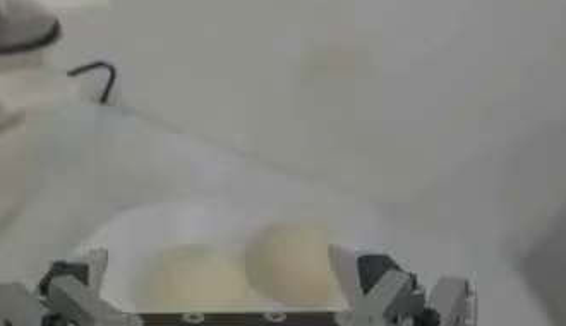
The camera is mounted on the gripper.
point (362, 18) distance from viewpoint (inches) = 25
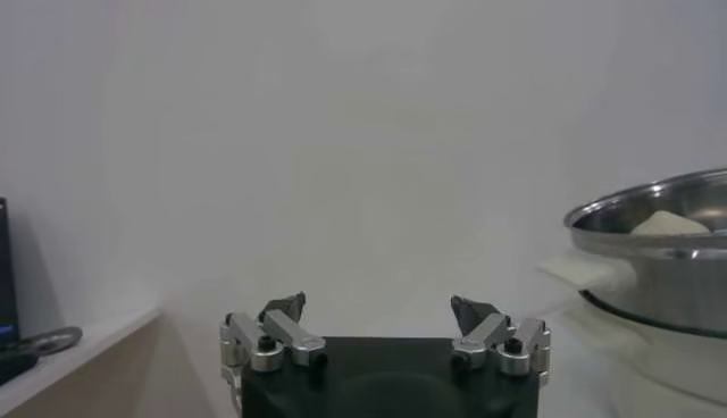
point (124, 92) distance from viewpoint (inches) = 25
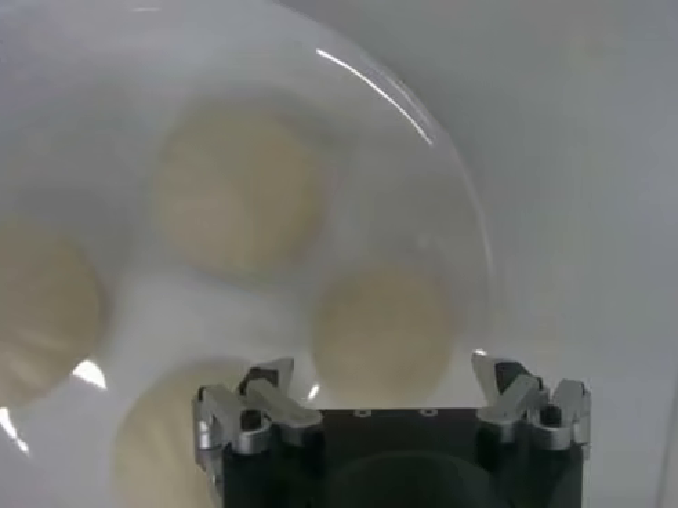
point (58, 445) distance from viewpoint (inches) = 9
